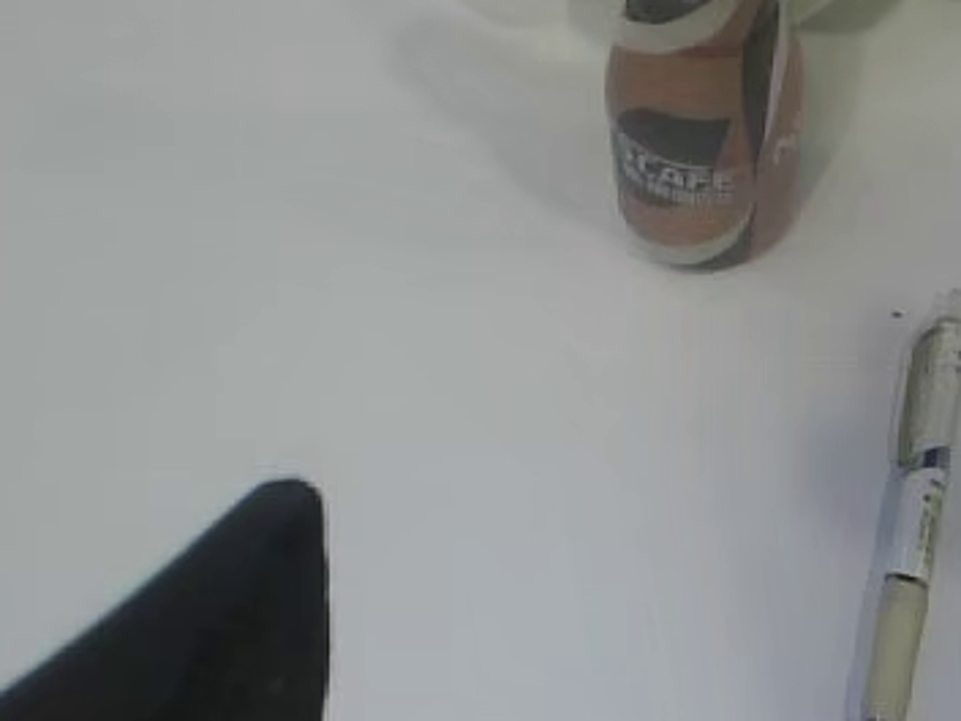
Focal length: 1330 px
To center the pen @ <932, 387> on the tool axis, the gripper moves 9cm to the right and 12cm down.
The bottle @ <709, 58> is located 24cm from the end effector's fingertips.
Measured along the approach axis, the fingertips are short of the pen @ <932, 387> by 25cm.
